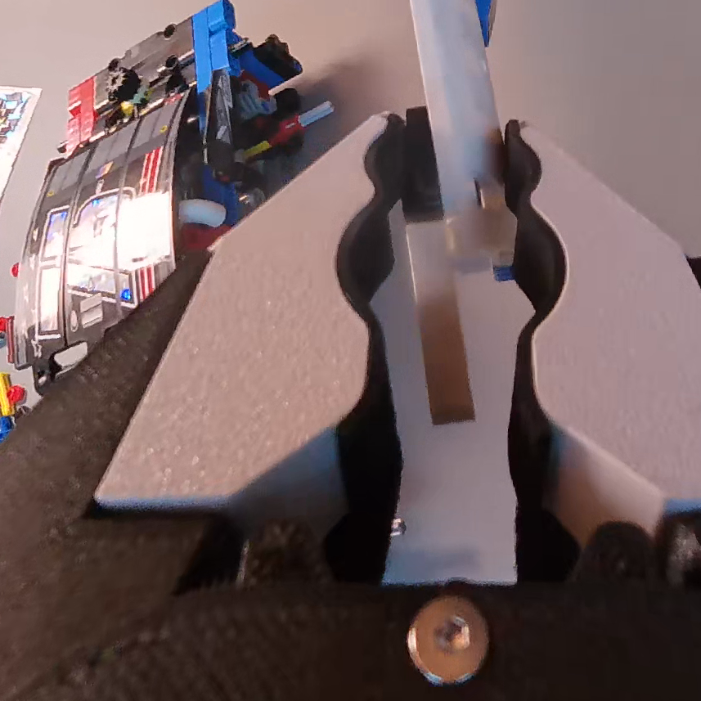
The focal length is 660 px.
Question: From where this photo was taken, how far away is the point at (485, 609)? Use millimeters. Answer in a sentence.
Answer: The camera sees the point at (485, 609) at a depth of 57 mm.

Question: Quick one: depth of the point at (11, 217)? Use millimeters. Answer in a sentence.
Answer: Judging by eye, the point at (11, 217) is 393 mm from the camera.

Question: Please give distance of the point at (566, 80) from the point at (489, 693). Use millimeters. Answer in a sentence.
Answer: The straight-line distance between the point at (566, 80) and the point at (489, 693) is 211 mm.

